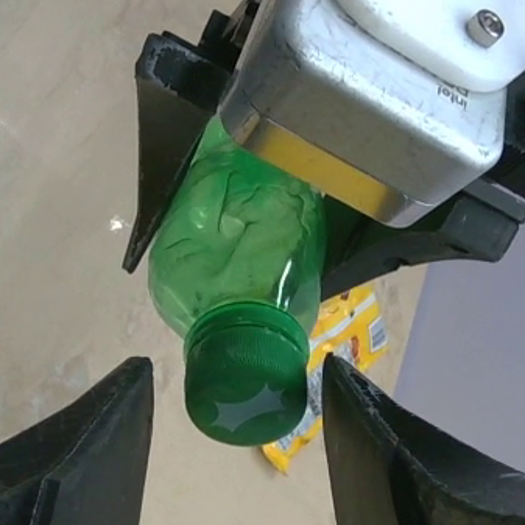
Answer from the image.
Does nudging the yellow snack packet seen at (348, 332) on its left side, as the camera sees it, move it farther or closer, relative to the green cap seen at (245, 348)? Farther
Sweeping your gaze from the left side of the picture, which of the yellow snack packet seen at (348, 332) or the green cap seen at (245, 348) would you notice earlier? The green cap
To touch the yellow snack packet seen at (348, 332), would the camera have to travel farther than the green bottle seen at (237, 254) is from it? Yes
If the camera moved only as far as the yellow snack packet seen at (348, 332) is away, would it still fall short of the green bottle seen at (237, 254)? No
